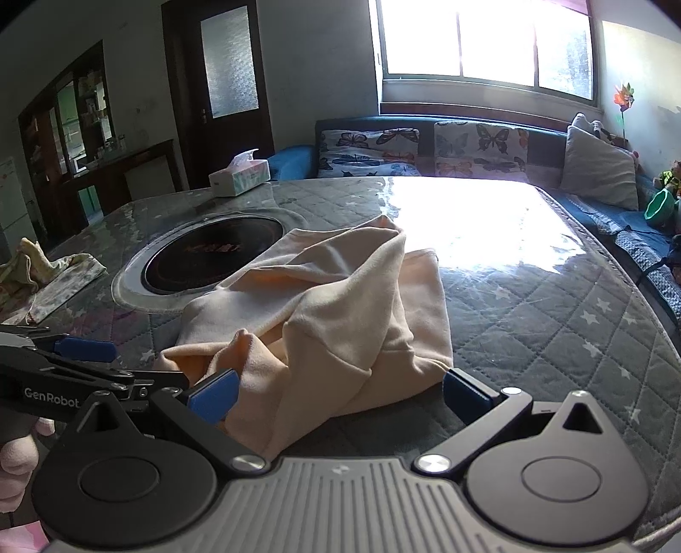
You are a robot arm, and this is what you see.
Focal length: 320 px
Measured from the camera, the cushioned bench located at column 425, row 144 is 67.8in away.
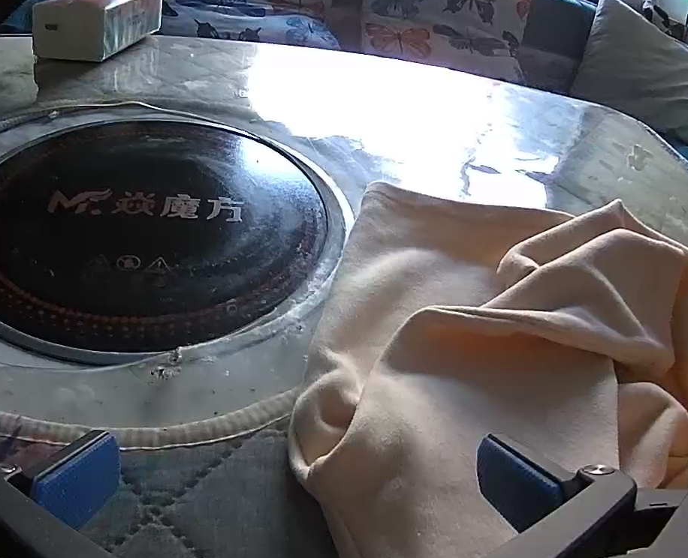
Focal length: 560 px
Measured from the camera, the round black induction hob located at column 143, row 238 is 10.9in away.
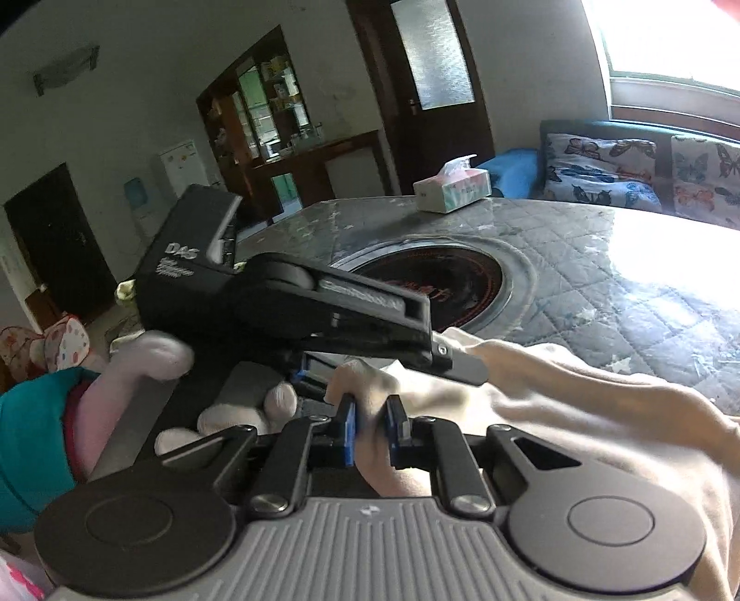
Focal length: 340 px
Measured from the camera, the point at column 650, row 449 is 5.6in away.
